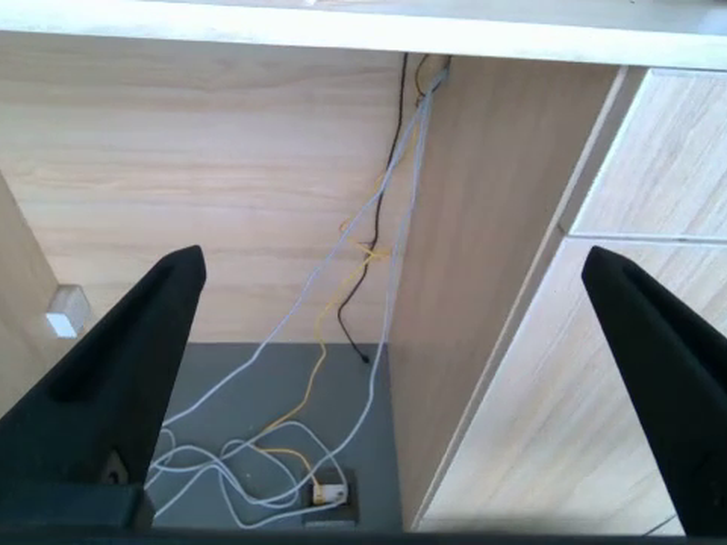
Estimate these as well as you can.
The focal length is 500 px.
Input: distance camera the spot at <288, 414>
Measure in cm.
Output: ~110.1 cm
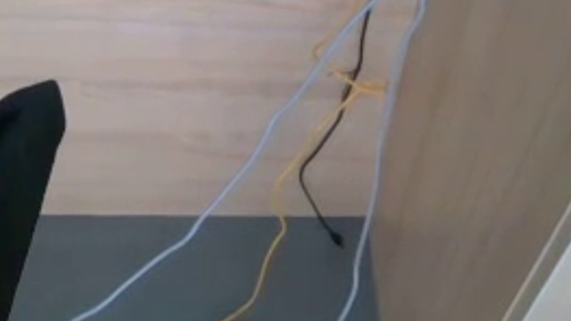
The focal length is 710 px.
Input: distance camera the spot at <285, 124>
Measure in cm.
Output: ~109.7 cm
